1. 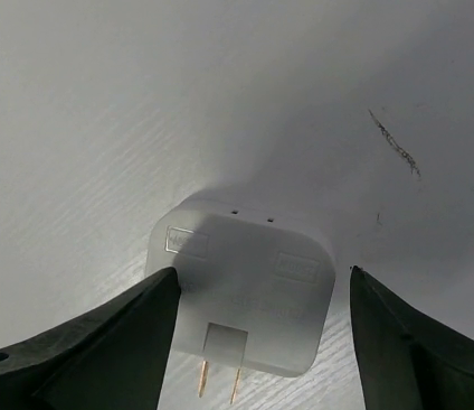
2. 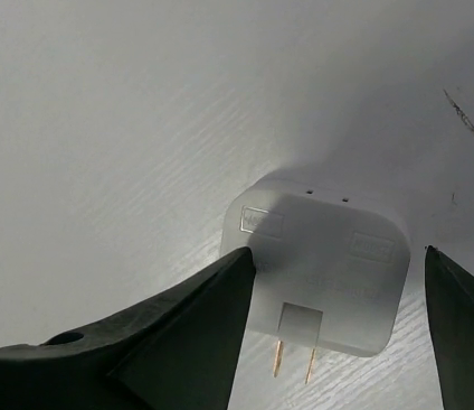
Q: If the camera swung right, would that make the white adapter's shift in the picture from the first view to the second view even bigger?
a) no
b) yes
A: a) no
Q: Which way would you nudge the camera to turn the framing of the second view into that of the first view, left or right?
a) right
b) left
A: a) right
